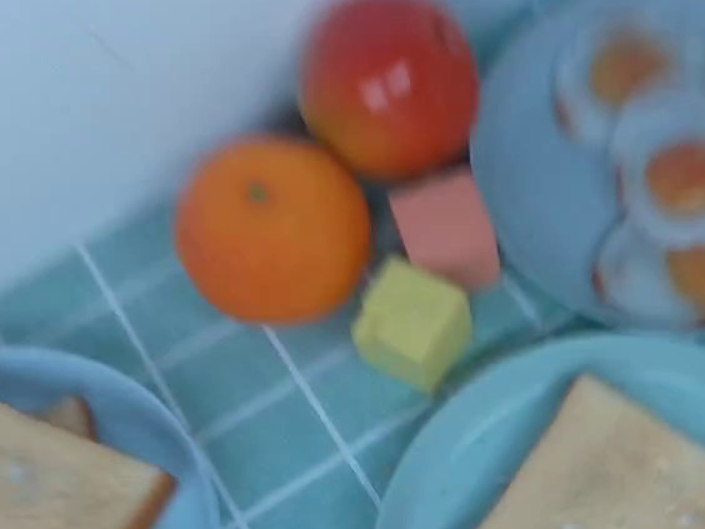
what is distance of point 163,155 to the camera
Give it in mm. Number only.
534

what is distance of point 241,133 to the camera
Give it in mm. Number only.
547

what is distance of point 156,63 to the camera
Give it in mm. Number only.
492

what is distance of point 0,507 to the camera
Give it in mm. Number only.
445

